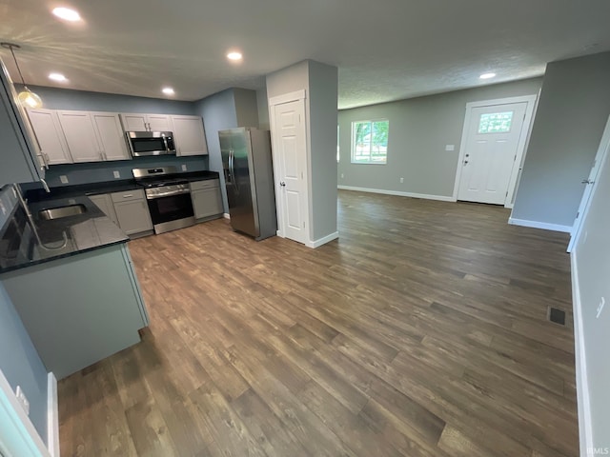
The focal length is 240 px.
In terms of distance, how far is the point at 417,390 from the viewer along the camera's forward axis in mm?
1520

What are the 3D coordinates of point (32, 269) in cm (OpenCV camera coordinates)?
(-163, 25, 145)

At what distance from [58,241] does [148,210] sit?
2871 millimetres

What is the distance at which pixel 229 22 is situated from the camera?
6.47 feet

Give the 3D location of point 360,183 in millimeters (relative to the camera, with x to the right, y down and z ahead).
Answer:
(1750, -1421, 7578)

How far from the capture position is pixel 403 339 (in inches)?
75.9

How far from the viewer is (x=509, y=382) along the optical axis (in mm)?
1555

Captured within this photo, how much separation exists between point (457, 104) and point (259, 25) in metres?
5.16

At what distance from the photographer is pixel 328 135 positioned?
11.3ft

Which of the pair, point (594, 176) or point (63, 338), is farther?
point (594, 176)

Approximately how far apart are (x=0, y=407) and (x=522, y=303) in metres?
3.46

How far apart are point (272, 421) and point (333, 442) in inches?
13.9

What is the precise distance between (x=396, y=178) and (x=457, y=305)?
5064mm

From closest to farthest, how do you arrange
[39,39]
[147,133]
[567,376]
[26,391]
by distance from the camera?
1. [26,391]
2. [567,376]
3. [39,39]
4. [147,133]

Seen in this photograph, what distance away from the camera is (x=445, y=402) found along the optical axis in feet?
4.75

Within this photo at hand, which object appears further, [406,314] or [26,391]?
[406,314]

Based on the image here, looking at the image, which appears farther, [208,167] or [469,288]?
[208,167]

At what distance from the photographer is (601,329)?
54.9 inches

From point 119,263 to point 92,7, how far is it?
180cm

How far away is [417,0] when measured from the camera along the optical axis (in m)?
1.75

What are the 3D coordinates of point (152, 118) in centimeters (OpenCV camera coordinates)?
(-280, -203, 445)

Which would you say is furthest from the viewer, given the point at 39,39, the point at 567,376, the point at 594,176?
the point at 594,176

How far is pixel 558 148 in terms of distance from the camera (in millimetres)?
3611
